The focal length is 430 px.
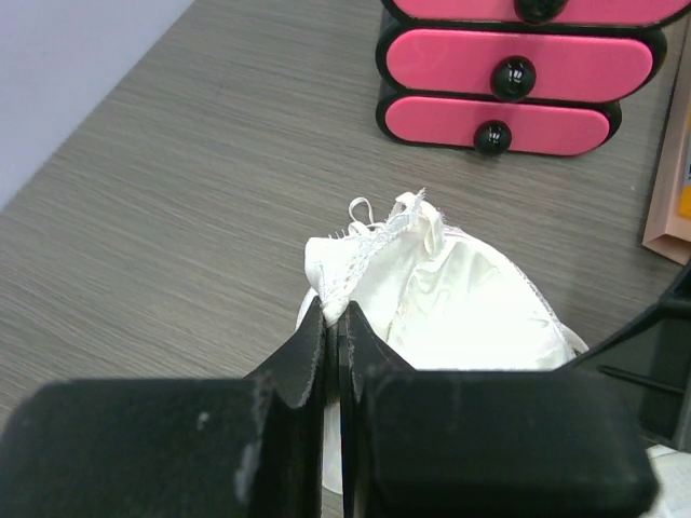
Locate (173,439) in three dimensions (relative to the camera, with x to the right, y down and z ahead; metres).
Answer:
(-0.013, 0.013, 0.031)

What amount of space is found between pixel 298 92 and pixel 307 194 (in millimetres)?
129

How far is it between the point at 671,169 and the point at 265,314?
13.36 inches

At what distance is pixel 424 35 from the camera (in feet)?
0.939

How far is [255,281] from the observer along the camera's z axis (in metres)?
0.338

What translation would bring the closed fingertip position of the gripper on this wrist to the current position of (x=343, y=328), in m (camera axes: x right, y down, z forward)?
(0.003, 0.000, -0.032)

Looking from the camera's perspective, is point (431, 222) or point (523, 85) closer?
point (431, 222)

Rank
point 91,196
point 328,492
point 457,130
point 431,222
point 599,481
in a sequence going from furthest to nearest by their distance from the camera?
point 91,196, point 457,130, point 328,492, point 431,222, point 599,481

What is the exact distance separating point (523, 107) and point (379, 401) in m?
0.341

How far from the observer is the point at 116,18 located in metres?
0.447

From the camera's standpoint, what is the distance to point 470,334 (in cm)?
27.8

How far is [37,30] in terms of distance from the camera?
38.3 centimetres

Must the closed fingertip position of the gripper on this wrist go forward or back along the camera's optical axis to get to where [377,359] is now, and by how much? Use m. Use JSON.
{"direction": "back", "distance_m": 0.057}

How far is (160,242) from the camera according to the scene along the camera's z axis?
0.360 m

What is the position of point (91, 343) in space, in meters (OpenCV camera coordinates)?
(-0.196, 0.063, 0.322)

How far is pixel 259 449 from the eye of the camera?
0.115ft

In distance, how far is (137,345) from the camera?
319 millimetres

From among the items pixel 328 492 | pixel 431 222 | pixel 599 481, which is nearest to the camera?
pixel 599 481

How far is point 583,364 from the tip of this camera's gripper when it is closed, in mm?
154

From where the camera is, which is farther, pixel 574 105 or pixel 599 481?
pixel 574 105

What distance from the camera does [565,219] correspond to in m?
0.346

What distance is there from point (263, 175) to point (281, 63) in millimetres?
151

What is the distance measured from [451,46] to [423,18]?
28 mm

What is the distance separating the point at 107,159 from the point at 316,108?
210 mm

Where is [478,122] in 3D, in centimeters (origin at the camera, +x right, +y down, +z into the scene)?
(10.8, -11.4, 34.5)

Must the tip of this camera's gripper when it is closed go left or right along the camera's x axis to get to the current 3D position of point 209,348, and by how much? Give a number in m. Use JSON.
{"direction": "left", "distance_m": 0.098}

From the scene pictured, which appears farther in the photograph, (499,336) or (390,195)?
(390,195)
